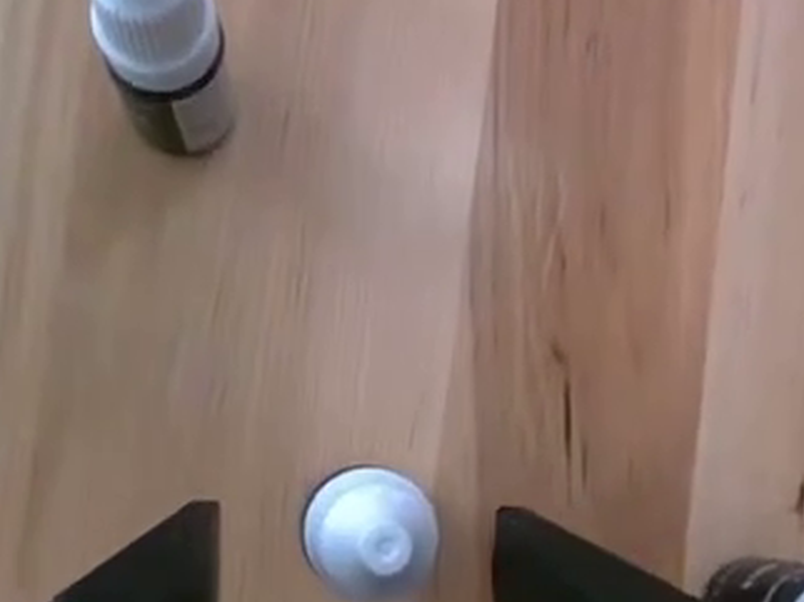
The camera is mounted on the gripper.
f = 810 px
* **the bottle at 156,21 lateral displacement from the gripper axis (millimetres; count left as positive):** 29
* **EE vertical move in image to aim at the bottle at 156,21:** up
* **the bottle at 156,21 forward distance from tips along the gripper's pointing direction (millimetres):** 20
